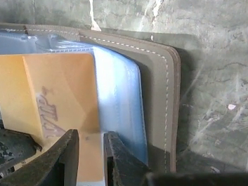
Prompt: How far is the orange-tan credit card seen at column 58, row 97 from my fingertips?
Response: About 2.8 cm.

